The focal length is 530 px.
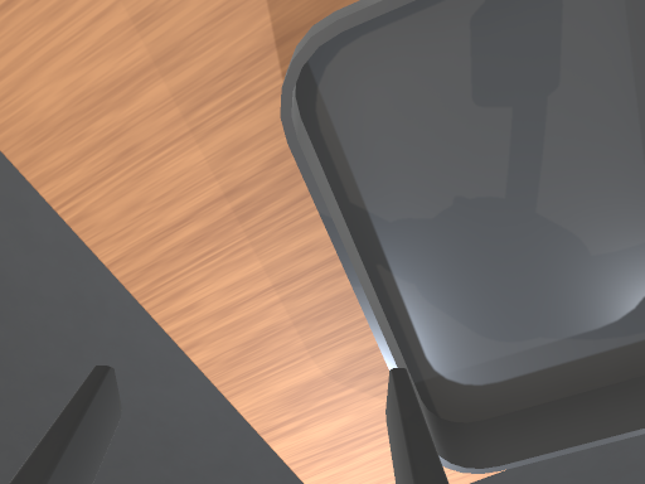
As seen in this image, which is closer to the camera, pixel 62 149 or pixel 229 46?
pixel 229 46

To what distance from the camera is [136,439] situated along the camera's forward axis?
4.354ft

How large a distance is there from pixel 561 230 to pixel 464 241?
5.9 centimetres

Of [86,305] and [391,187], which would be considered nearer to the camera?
[391,187]

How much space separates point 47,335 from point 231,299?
1.004 m

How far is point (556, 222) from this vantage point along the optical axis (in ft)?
1.057

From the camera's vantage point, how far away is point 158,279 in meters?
0.344

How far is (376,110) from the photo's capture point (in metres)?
0.290

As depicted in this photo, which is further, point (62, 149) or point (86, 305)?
point (86, 305)

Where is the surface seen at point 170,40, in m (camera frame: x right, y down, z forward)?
(-0.079, -0.105, 0.276)

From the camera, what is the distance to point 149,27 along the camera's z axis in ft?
0.893

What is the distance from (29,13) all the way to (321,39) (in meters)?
0.156

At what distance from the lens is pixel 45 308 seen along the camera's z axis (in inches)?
44.81

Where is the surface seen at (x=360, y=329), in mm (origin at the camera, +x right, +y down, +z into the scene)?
(26, 60, 364)

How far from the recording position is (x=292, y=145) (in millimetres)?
256

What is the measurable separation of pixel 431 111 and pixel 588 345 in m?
0.206

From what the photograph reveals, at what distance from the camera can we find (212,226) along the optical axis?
12.85 inches
